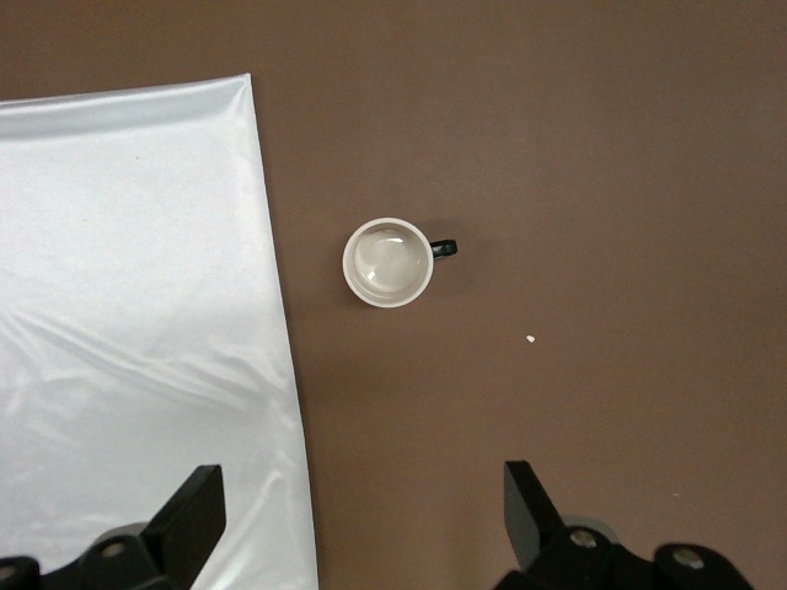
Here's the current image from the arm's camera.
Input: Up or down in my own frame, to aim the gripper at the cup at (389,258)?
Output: up
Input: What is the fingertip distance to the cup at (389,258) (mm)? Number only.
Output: 427
